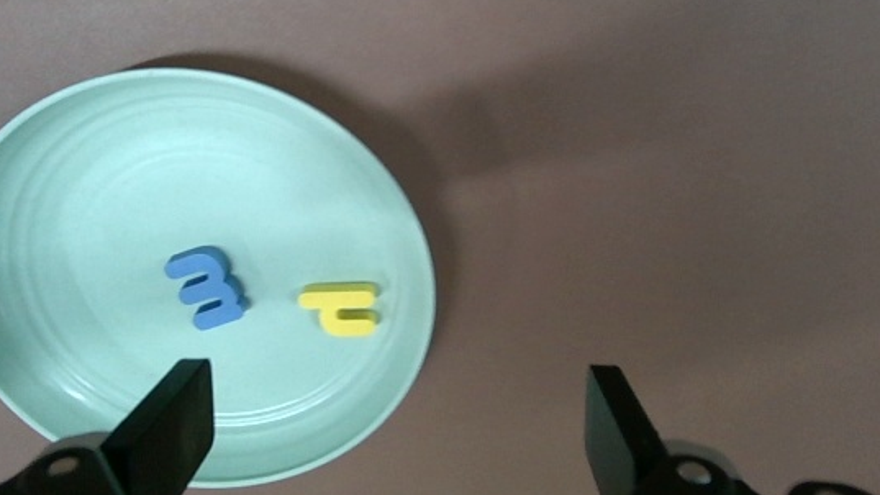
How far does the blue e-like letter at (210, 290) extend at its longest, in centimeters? 3.7 cm
